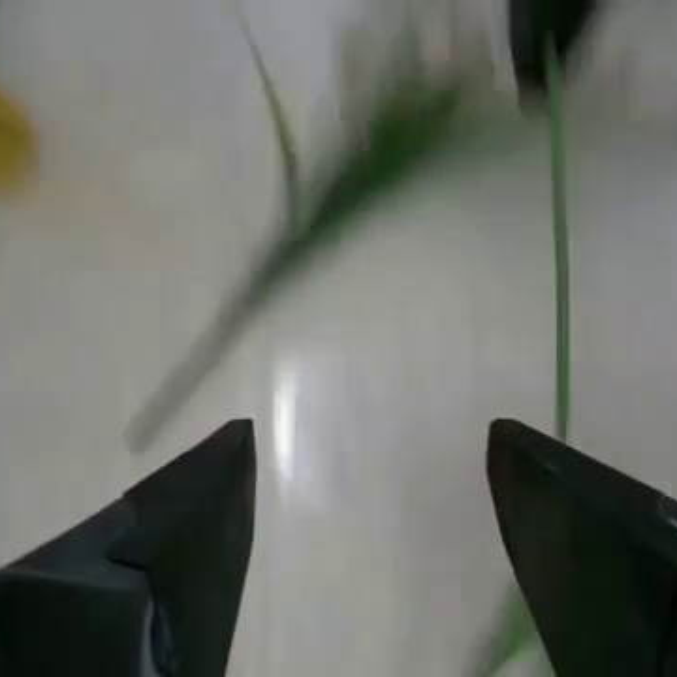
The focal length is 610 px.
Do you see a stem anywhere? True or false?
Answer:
true
